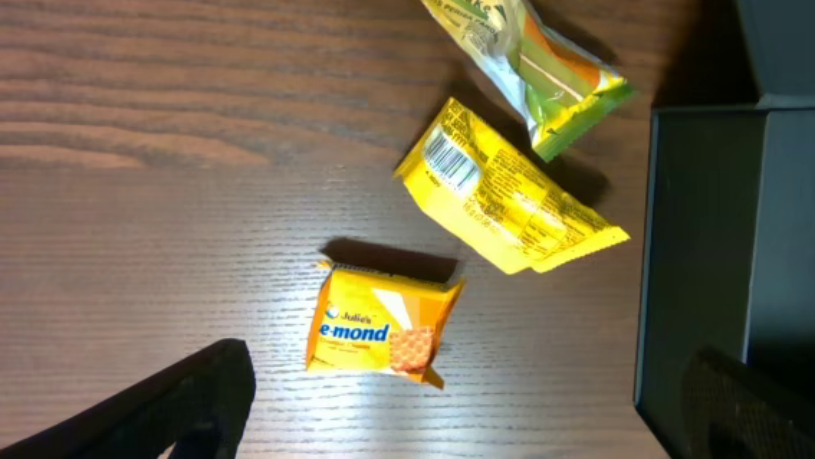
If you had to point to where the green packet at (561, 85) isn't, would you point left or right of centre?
Left
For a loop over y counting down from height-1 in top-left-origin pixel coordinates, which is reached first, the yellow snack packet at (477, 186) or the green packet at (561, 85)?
The yellow snack packet
